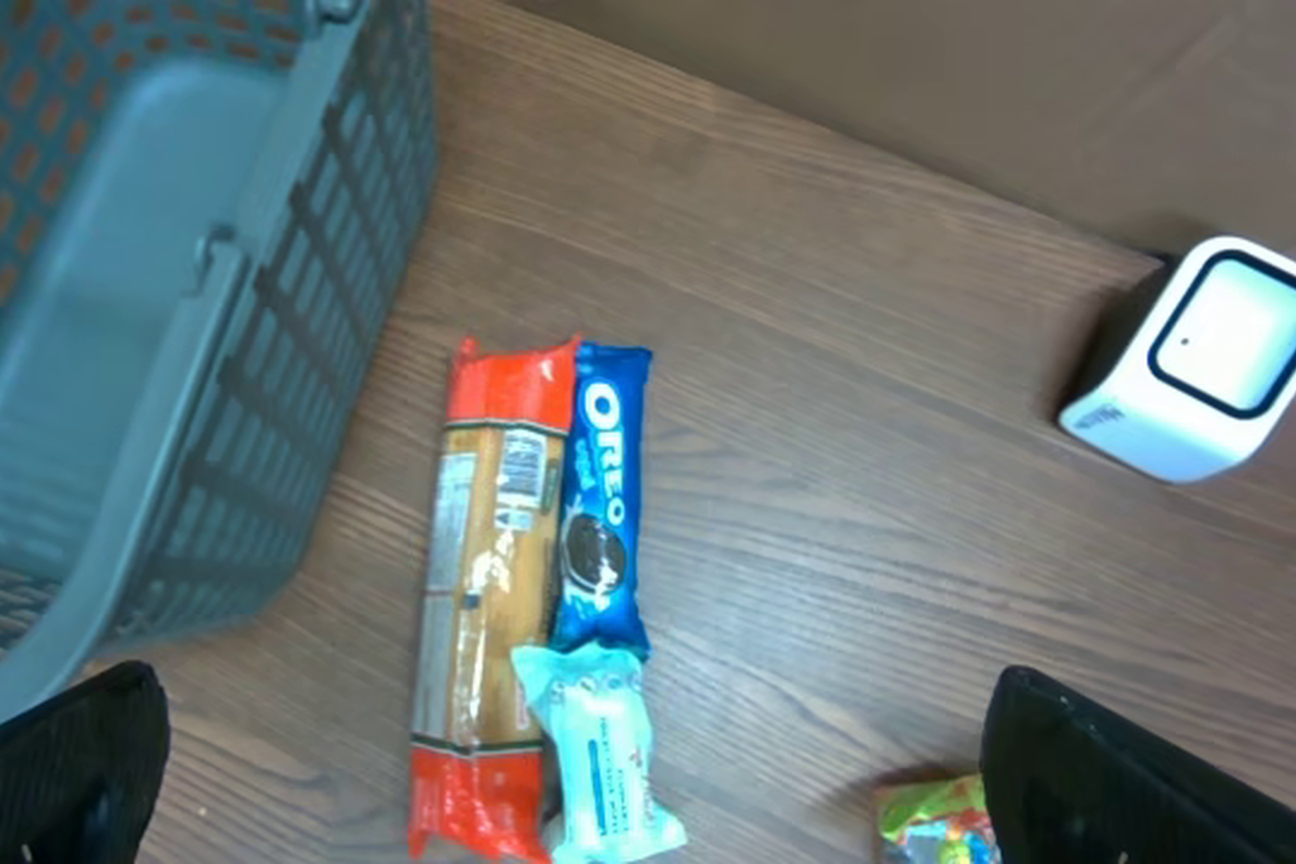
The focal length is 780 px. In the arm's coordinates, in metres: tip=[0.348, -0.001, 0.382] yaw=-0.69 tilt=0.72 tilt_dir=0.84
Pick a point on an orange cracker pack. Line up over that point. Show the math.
Orange cracker pack: at (490, 598)
Spot straight below the gripper: (537, 661)
Error right in the image ~ -0.027 m
Error up in the image ~ 0.034 m
Image right, in the arm's axes = (cos(yaw), sin(yaw)) = (cos(-0.69), sin(-0.69)) = (0.771, -0.637)
Image up, in the arm's axes = (-sin(yaw), cos(yaw)) = (0.637, 0.771)
Move = error right * image right + error up * image up = -0.027 * (0.771, -0.637) + 0.034 * (0.637, 0.771) = (0.001, 0.043) m
Target = tip + move = (0.348, -0.001) + (0.001, 0.043) = (0.349, 0.042) m
Length of the move = sqrt(0.001**2 + 0.043**2) = 0.043 m
Lined up before moving (within 0.02 m)? 0.043 >= 0.02, so no
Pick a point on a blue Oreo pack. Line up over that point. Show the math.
Blue Oreo pack: at (601, 478)
Spot straight below the gripper: (537, 661)
Error right in the image ~ 0.036 m
Error up in the image ~ 0.105 m
Image right, in the arm's axes = (cos(yaw), sin(yaw)) = (cos(-0.69), sin(-0.69)) = (0.771, -0.637)
Image up, in the arm's axes = (-sin(yaw), cos(yaw)) = (0.637, 0.771)
Move = error right * image right + error up * image up = 0.036 * (0.771, -0.637) + 0.105 * (0.637, 0.771) = (0.095, 0.058) m
Target = tip + move = (0.348, -0.001) + (0.095, 0.058) = (0.443, 0.057) m
Length of the move = sqrt(0.095**2 + 0.058**2) = 0.111 m
Lined up before moving (within 0.02 m)? 0.111 >= 0.02, so no
